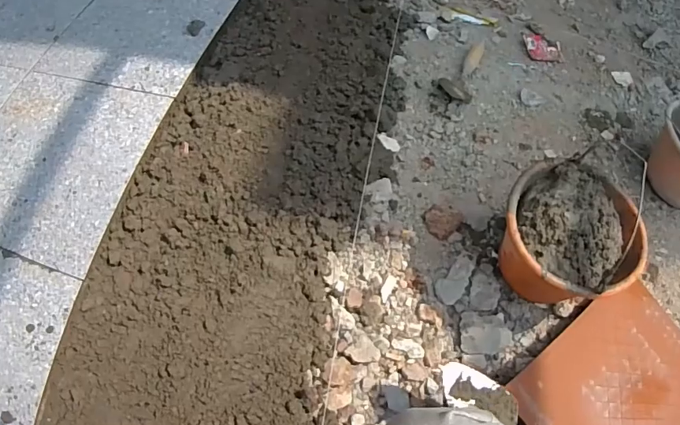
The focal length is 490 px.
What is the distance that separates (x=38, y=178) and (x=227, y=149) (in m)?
0.38

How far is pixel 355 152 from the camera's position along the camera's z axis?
0.90m

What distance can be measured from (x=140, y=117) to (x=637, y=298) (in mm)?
1005

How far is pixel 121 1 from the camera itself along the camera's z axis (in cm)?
107.2

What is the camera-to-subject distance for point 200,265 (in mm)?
742

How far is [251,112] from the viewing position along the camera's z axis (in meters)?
0.94

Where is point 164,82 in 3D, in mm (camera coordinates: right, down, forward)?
(-365, -253, 921)

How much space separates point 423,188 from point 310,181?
0.22m

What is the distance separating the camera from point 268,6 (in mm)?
1143

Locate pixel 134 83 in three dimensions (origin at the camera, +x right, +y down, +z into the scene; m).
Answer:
(-0.432, -0.251, 0.914)

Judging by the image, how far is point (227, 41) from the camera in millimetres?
1047

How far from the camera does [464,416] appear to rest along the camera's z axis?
321mm

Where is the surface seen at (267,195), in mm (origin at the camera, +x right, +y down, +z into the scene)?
(-124, -27, 830)

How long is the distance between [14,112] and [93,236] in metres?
0.40

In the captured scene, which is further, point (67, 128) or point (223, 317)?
point (67, 128)

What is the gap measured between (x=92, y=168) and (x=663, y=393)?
107.9 cm

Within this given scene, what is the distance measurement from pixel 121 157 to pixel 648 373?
100.4 cm

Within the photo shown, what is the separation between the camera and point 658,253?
0.86m

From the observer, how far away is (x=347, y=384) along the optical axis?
0.67m
